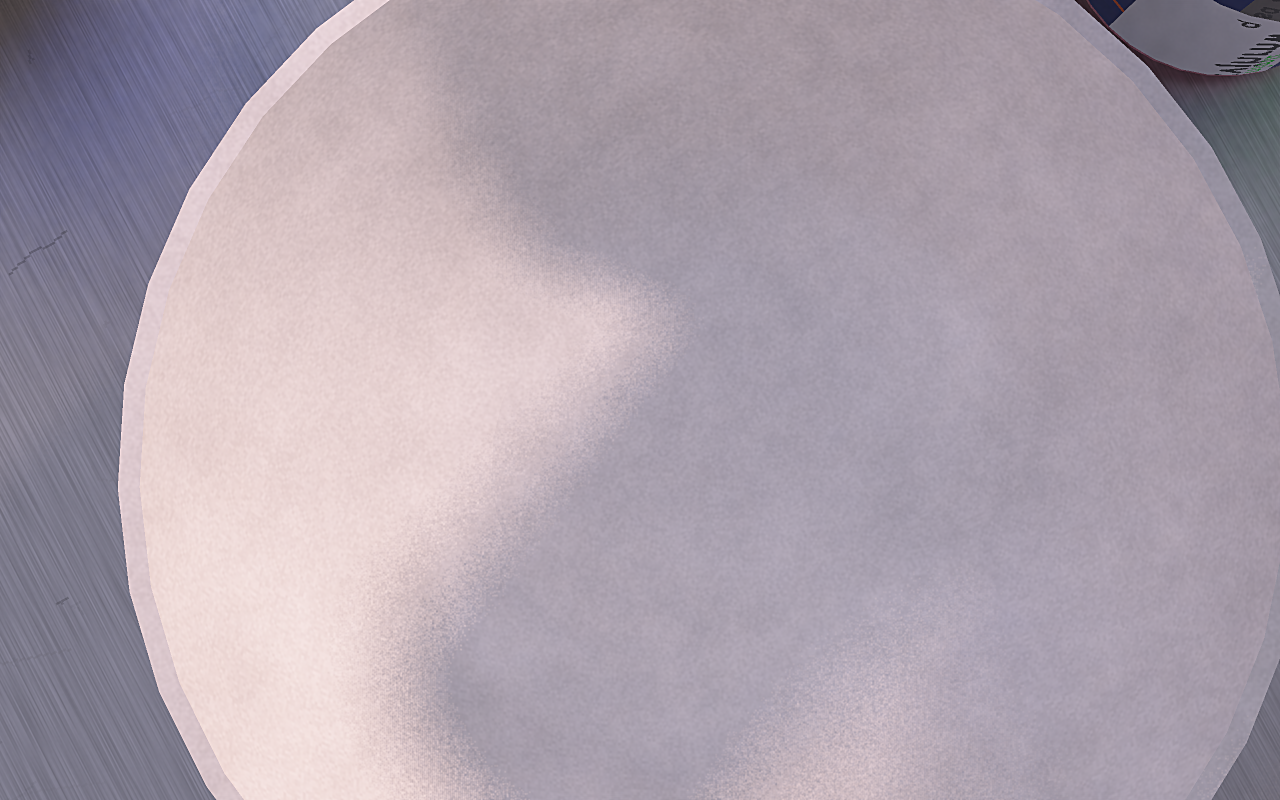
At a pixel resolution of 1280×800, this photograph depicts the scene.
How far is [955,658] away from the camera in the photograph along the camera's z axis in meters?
0.26

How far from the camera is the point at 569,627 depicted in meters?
0.27

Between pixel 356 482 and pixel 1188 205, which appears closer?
pixel 1188 205

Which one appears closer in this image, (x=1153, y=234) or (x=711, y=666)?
(x=1153, y=234)

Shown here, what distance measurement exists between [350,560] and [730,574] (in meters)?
0.06

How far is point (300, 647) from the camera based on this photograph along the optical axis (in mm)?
247

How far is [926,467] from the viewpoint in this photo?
0.890ft

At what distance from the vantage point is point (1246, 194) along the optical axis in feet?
0.91

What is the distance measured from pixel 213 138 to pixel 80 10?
0.104 feet

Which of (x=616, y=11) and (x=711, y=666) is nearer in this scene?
(x=616, y=11)

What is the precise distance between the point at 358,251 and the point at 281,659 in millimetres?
63

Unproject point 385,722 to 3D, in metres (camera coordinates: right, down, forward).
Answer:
(-0.039, 0.049, 0.252)

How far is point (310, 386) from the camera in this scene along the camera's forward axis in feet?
0.84

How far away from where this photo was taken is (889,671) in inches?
10.56

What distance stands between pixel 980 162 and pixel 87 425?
15.3 centimetres

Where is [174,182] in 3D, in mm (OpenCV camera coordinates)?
(-79, -37, 278)

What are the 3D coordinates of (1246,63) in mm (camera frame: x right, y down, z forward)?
(97, -54, 265)

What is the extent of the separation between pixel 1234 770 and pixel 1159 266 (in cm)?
9.0

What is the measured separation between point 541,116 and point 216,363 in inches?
2.51

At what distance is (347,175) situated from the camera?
0.25 m

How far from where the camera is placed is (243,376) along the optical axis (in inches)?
9.62
